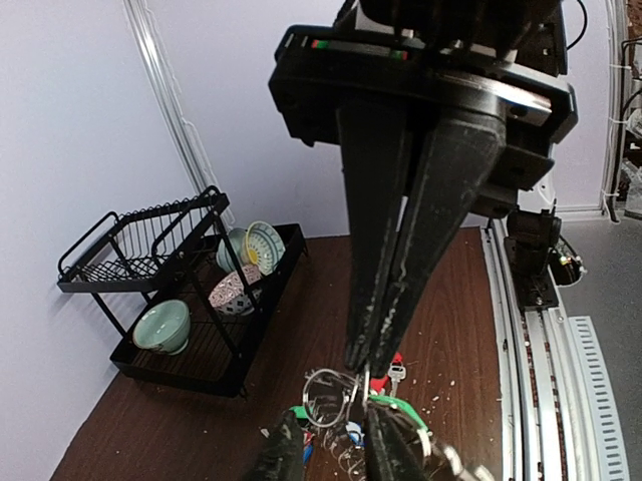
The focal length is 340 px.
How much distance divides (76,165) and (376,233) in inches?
27.40

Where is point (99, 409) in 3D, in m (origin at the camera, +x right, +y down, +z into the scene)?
(-0.448, 0.308, 0.499)

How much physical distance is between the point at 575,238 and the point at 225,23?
876 millimetres

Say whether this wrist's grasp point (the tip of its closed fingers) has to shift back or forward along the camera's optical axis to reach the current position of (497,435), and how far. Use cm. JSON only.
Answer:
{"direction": "forward", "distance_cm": 23.9}

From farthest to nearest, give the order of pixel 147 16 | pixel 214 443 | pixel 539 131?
1. pixel 147 16
2. pixel 214 443
3. pixel 539 131

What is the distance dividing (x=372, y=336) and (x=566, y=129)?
9.1 centimetres

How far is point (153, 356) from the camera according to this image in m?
0.566

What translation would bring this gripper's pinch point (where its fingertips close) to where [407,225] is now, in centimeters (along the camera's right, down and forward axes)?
(1.9, -5.9, -0.8)

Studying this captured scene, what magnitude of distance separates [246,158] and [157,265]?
0.520 metres

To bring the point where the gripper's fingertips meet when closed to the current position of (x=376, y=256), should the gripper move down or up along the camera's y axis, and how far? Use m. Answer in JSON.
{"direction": "up", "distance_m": 0.051}

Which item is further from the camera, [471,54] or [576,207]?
[576,207]

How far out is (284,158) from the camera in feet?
2.575

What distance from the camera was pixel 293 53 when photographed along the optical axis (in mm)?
91

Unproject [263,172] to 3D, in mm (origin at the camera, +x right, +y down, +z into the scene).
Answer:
(-170, -195, 823)

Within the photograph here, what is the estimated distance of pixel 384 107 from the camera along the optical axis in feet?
0.279

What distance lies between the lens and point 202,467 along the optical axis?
0.384m

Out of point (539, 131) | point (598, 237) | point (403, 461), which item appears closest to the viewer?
point (403, 461)

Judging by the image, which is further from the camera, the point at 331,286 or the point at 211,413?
the point at 331,286

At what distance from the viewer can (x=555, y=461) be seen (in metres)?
0.277

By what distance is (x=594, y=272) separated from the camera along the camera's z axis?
480mm

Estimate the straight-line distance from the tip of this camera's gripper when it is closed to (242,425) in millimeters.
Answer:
418

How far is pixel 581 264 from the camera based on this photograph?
0.502m

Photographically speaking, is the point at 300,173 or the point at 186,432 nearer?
the point at 186,432

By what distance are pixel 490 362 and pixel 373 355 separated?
41.4cm

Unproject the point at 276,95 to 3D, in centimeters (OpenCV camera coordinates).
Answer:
(-1.7, -4.8, 9.7)

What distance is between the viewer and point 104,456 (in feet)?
1.343

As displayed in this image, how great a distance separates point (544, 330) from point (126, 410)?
71.9 centimetres
